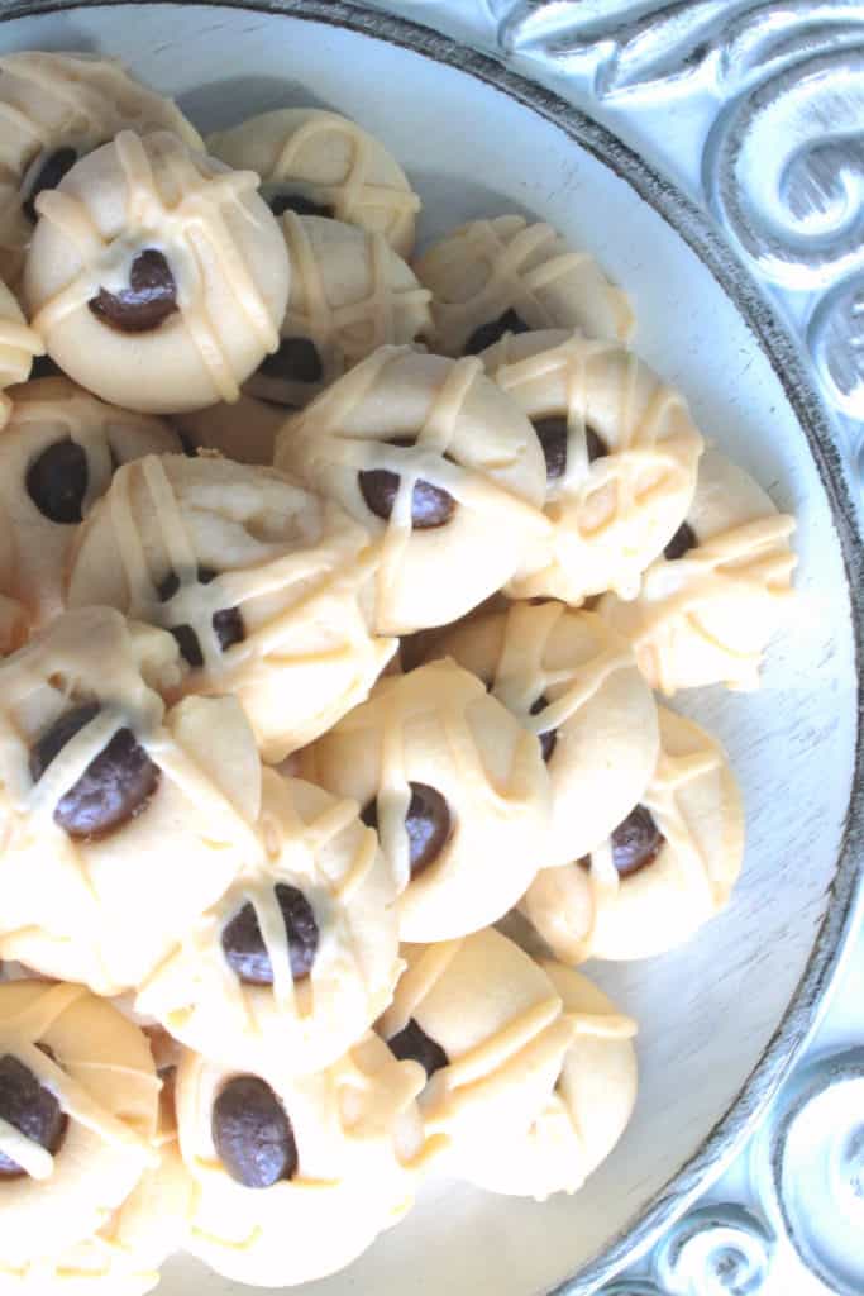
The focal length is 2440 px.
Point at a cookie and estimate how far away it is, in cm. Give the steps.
Pixel: (240, 587)
Edges: (111, 486), (368, 689)
Apparent size = √((368 − 111)² + (689 − 486)²) = 328 px
Actual size ≈ 4.8 cm
Distance = focal length × actual size / apparent size = 2440 × 4.8 / 328 = 35.7 cm
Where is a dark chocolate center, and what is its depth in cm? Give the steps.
Pixel: (100, 778)
Edges: (56, 723), (129, 818)
Apparent size = √((129 − 56)² + (818 − 723)²) = 120 px
Actual size ≈ 1.7 cm
Distance = focal length × actual size / apparent size = 2440 × 1.7 / 120 = 34.6 cm
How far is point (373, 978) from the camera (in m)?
0.367
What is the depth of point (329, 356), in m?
0.401
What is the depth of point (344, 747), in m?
0.386
